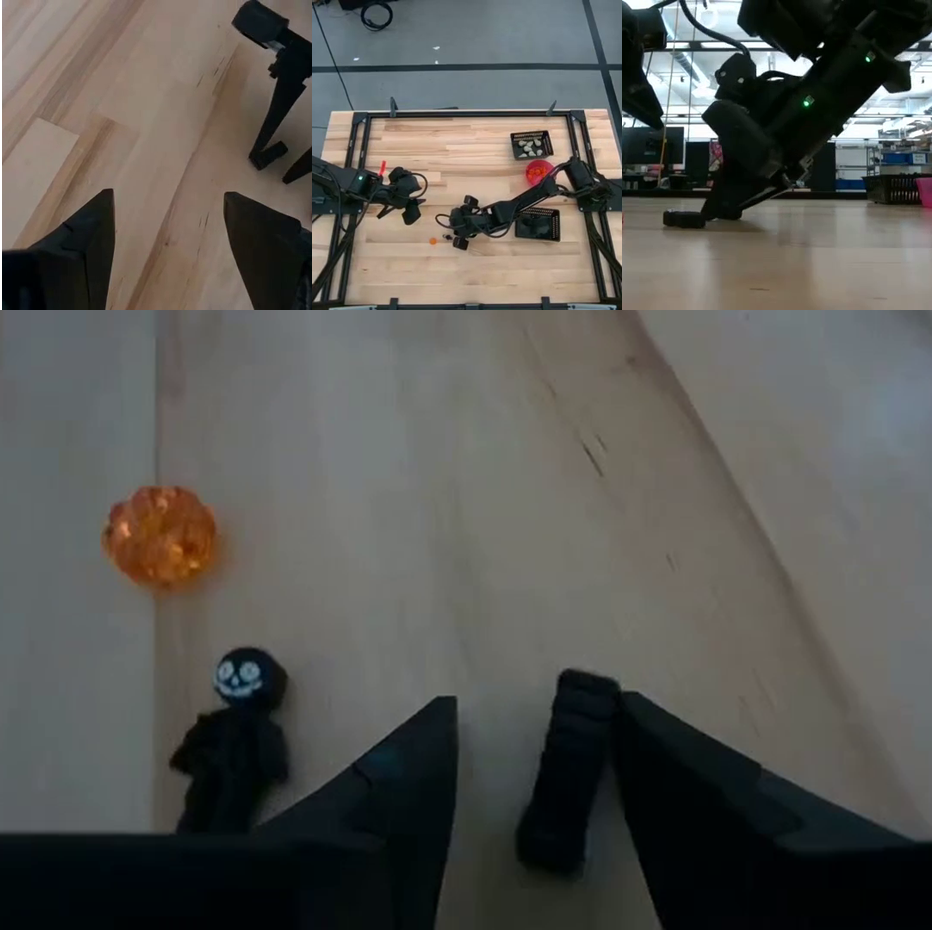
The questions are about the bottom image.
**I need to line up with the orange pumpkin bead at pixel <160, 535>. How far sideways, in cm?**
left by 7.8 cm

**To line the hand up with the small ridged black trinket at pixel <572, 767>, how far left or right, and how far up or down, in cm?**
right by 0.7 cm, down by 0.3 cm

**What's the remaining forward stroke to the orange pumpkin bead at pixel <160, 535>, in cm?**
2.3 cm

